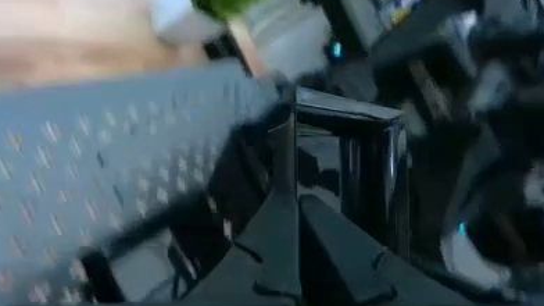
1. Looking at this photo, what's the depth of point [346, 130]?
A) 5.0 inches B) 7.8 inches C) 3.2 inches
A
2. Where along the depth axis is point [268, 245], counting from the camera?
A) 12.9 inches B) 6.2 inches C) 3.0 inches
C
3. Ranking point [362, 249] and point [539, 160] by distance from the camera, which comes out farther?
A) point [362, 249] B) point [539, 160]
B
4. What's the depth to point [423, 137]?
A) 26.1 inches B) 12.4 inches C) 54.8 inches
B
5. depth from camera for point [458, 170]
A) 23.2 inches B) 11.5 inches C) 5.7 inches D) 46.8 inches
B
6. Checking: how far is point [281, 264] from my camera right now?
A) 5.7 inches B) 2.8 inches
B
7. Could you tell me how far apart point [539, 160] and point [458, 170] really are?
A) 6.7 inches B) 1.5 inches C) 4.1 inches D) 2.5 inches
D
